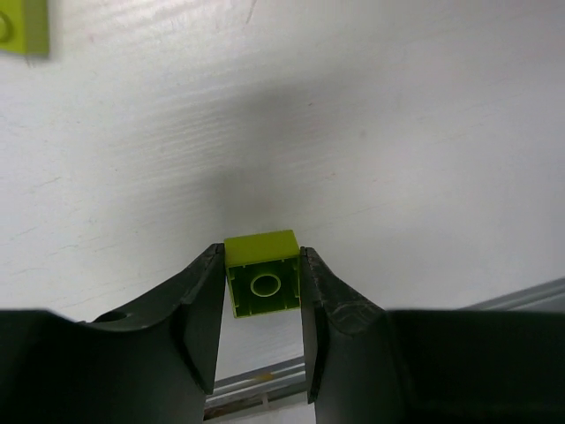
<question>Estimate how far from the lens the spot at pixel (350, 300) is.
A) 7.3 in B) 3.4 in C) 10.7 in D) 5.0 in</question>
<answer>B) 3.4 in</answer>
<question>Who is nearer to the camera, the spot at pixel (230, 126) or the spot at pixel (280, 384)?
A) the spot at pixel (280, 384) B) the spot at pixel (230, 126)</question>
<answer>B) the spot at pixel (230, 126)</answer>
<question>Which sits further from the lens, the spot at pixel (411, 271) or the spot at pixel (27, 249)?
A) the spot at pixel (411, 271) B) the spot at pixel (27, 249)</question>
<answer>A) the spot at pixel (411, 271)</answer>
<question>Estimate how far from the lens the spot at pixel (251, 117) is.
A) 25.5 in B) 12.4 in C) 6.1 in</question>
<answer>C) 6.1 in</answer>
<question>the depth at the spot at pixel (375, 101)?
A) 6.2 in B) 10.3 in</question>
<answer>A) 6.2 in</answer>
